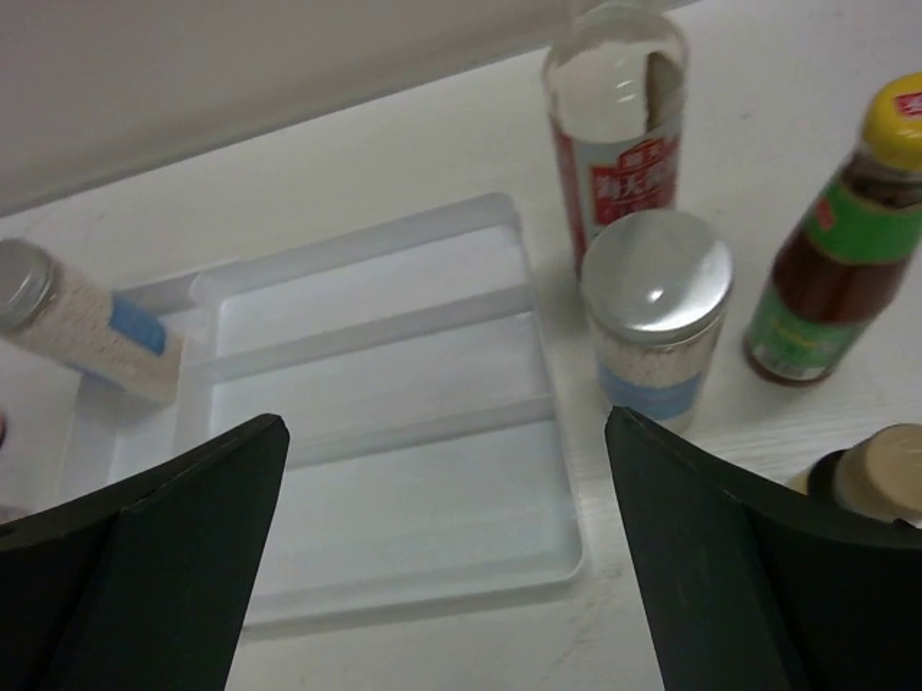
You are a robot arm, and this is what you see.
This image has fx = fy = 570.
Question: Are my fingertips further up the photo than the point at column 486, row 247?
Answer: No

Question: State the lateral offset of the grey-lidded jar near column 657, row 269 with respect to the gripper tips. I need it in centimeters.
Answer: Right: 8.1 cm

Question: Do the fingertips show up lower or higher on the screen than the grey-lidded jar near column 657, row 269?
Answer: Lower

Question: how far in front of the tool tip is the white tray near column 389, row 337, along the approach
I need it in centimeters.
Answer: Around 19.5 cm

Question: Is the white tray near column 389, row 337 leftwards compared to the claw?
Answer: Yes

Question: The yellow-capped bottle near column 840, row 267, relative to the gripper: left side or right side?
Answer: Right

